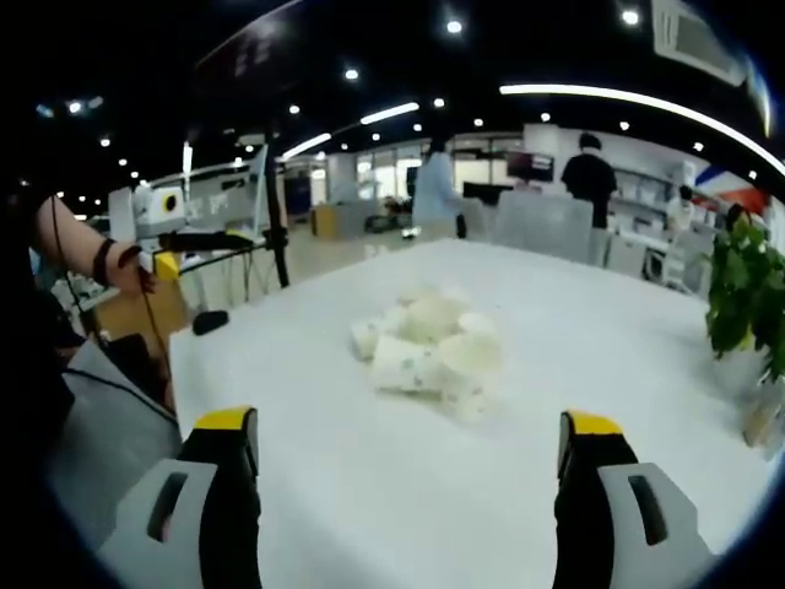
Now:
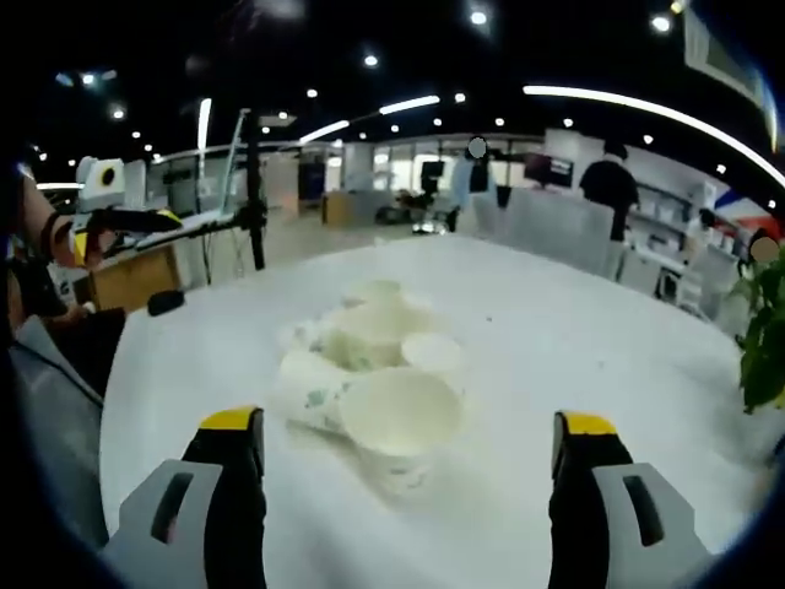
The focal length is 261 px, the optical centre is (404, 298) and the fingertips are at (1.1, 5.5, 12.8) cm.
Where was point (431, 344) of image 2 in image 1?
[478, 318]
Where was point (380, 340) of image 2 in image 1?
[442, 321]
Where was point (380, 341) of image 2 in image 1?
[441, 323]
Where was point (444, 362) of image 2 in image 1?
[487, 328]
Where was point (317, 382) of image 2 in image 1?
[406, 353]
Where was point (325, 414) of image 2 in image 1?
[414, 374]
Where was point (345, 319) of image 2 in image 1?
[412, 312]
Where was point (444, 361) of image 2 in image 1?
[487, 328]
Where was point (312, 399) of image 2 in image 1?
[405, 364]
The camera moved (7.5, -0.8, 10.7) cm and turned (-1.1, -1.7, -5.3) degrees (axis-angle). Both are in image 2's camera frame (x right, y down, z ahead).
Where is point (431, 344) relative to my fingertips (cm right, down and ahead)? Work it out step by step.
Match in image 1: (478, 318)
Lens distortion: small
Without the rotation = (478, 318) rotated by (1.1, 1.7, 5.3) degrees = (484, 320)
Parallax in x = 484 - 431 = 53 px
Pixels from centre = 484 - 404 = 80 px
Depth = (focal length * move right - pixels from centre * move ahead) / parallax = (261 * 7.5 - 80 * 10.7) / 53 = (1957.5 - 856) / 53 = 1101.5 / 53 = 20.8 cm
Right of the camera = (x - centre x) * depth / focal length = (431 - 404) * 20.8 / 261 = 2.2 cm
Down from the camera = (y - centre y) * depth / focal length = (344 - 298) * 20.8 / 261 = 3.7 cm
From the fingertips = (right, down, depth) - fingertips = (2.2, 3.7, 20.8) - (1.1, 5.5, 12.8) = (1.1, -1.8, 8.0) cm
Between the fingers? no
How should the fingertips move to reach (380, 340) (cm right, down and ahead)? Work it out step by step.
Match in image 1: (442, 321)
Lens distortion: small
Without the rotation = (442, 321) rotated by (1.1, 1.7, 5.3) degrees = (448, 320)
Parallax in x = 448 - 380 = 68 px
Pixels from centre = 448 - 404 = 44 px
Depth = (focal length * move right - pixels from centre * move ahead) / parallax = (261 * 7.5 - 44 * 10.7) / 68 = (1957.5 - 470.8) / 68 = 1486.7 / 68 = 21.9 cm
Right of the camera = (x - centre x) * depth / focal length = (380 - 404) * 21.9 / 261 = -2.0 cm
Down from the camera = (y - centre y) * depth / focal length = (340 - 298) * 21.9 / 261 = 3.5 cm
From the fingertips = (right, down, depth) - fingertips = (-2.0, 3.5, 21.9) - (1.1, 5.5, 12.8) = (-3.1, -2.0, 9.1) cm
Between the fingers? no
